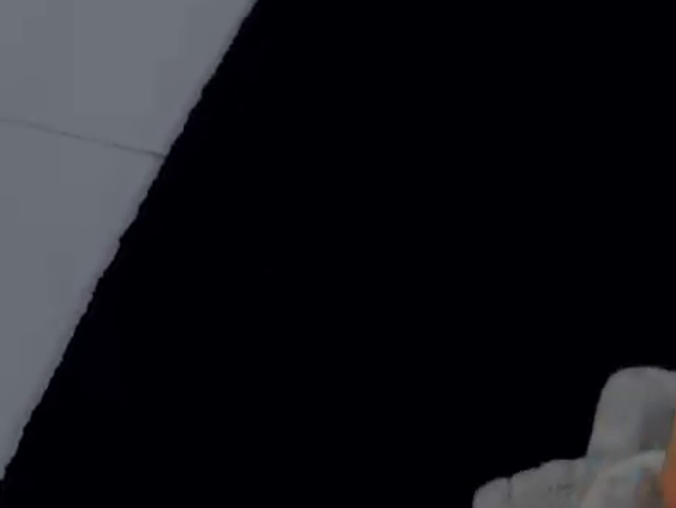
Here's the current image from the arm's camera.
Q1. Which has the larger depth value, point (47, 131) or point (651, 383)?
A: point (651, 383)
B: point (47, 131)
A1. B

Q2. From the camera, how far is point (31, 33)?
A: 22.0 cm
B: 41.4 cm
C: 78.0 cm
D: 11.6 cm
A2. B

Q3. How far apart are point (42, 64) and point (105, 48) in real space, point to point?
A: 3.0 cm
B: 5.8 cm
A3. A

